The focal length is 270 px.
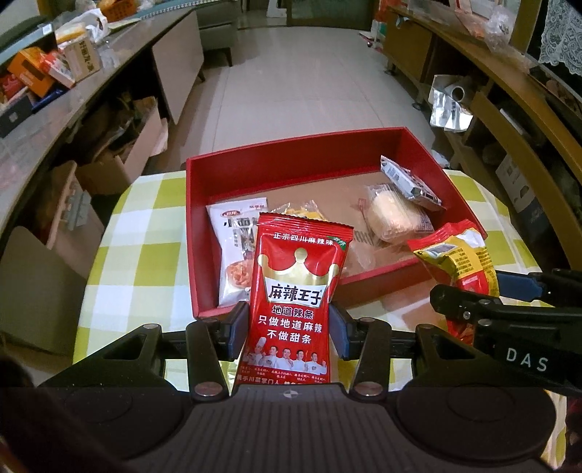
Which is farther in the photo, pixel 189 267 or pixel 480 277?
pixel 189 267

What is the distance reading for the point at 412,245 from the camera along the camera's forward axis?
0.170 meters

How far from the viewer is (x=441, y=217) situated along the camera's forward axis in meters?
0.291

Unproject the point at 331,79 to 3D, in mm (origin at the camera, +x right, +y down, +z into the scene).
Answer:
(186, -768, 1075)

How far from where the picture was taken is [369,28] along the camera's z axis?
5.559 feet

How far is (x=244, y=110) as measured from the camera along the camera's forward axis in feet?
3.033

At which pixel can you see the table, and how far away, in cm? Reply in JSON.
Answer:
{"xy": [120, 218], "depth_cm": 32.9}

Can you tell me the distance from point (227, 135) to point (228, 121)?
0.285 ft

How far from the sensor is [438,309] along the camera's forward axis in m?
0.151

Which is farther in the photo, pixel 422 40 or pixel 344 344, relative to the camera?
pixel 422 40

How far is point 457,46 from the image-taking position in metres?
0.518

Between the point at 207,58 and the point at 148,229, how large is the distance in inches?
57.30

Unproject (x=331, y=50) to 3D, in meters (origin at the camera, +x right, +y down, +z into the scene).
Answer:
(0.245, -1.178, 1.319)

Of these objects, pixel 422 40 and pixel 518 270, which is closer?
pixel 518 270

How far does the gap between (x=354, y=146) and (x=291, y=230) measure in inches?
8.41

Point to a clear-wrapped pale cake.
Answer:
[393, 218]

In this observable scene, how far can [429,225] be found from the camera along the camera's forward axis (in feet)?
0.888

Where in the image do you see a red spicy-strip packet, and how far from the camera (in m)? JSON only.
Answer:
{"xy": [297, 291], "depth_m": 0.157}

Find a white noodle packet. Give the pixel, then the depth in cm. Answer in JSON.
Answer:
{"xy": [232, 247], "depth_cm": 26.8}

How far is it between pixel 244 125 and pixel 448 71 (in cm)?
83.3

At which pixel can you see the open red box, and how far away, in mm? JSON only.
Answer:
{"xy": [291, 153], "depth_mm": 314}

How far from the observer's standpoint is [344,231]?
0.554 feet

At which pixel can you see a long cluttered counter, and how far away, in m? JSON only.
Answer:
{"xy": [95, 91], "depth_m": 0.301}
